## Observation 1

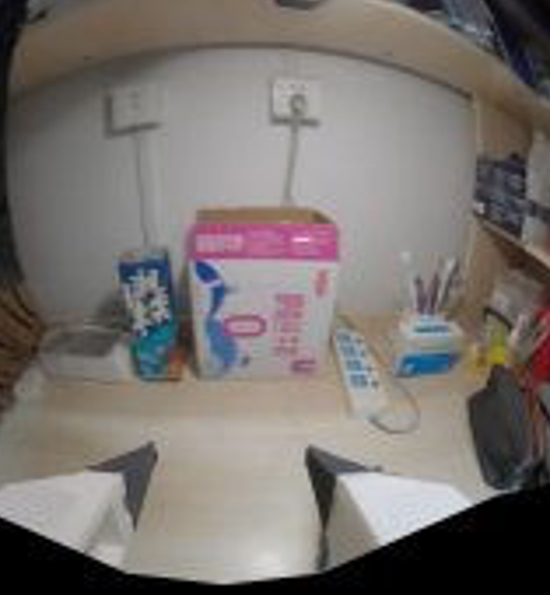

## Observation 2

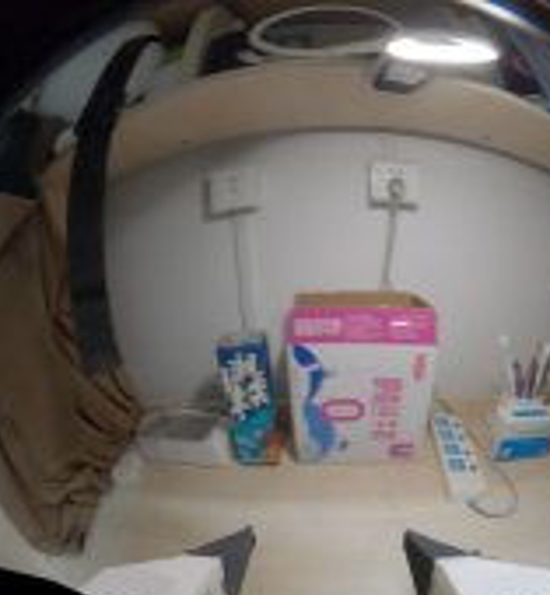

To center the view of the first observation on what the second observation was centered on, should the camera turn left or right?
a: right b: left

b

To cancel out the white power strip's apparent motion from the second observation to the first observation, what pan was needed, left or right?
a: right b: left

b

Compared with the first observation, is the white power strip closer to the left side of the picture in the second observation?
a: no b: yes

a

